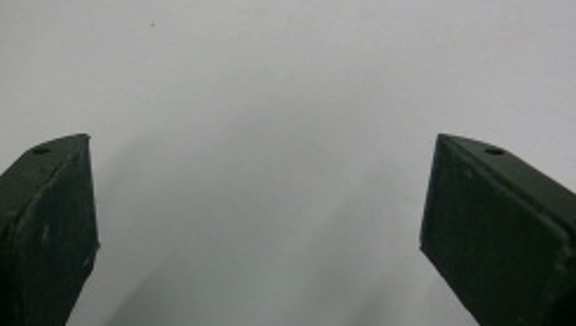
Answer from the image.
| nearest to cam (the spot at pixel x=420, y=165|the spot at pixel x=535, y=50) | the spot at pixel x=420, y=165 |
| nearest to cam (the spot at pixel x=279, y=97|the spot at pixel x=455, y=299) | the spot at pixel x=455, y=299 |
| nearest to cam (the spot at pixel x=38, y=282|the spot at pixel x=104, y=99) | the spot at pixel x=38, y=282 |
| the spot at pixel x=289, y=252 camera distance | 11.9cm |
